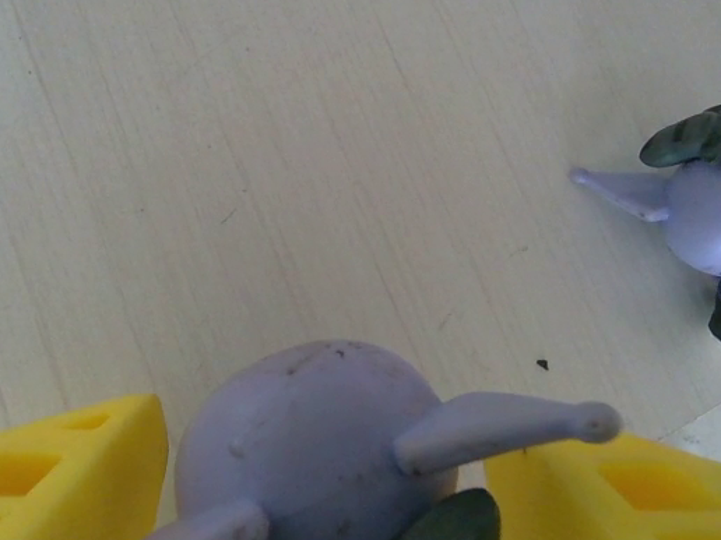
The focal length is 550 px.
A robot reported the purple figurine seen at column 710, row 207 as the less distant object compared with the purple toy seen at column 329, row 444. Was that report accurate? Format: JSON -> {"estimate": "no"}
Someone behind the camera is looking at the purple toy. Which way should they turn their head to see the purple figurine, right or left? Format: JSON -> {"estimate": "right"}
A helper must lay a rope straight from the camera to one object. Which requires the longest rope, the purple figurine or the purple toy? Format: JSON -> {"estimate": "the purple figurine"}
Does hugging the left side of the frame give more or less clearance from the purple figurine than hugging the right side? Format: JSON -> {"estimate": "more"}
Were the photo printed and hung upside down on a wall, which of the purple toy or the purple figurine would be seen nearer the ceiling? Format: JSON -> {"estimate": "the purple toy"}
